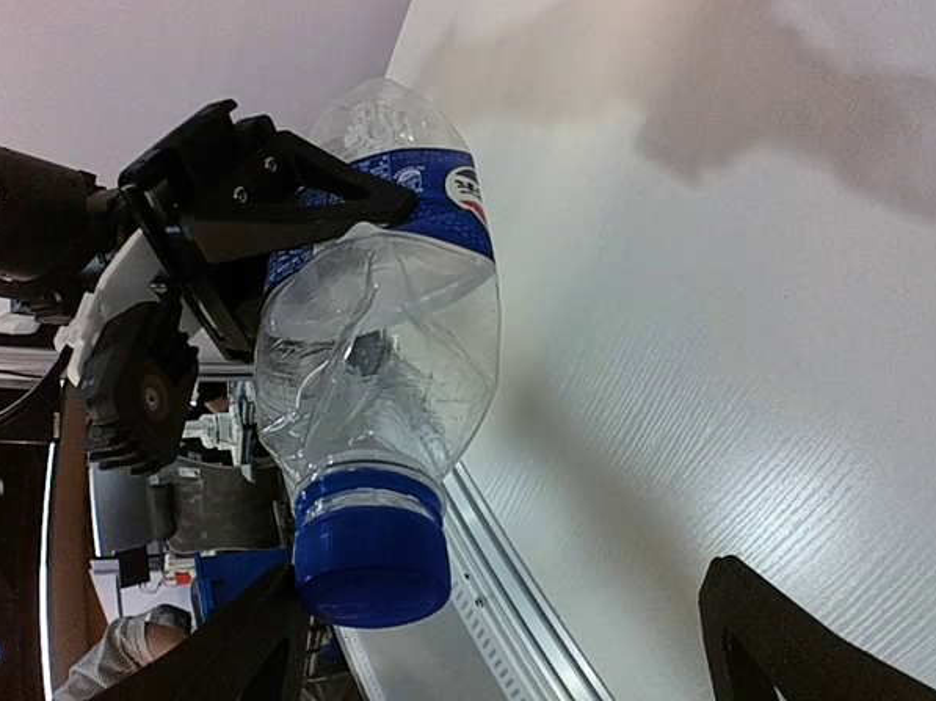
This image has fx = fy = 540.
horizontal and vertical fingertip correction for the blue cap at pixel (x=372, y=563):
left by 23 mm and up by 14 mm
Hand cam up/down from the gripper axis for the blue label at pixel (x=449, y=215):
up
the blue label at pixel (x=449, y=215) left or right of hand:
left
TCP to the bottle at pixel (x=378, y=348) along tool axis:
48 mm
pre-approach end effector alignment for the bottle at pixel (x=378, y=348):
left by 29 mm and up by 29 mm
the blue label at pixel (x=449, y=215) approach depth from the jaw tips:
104 mm
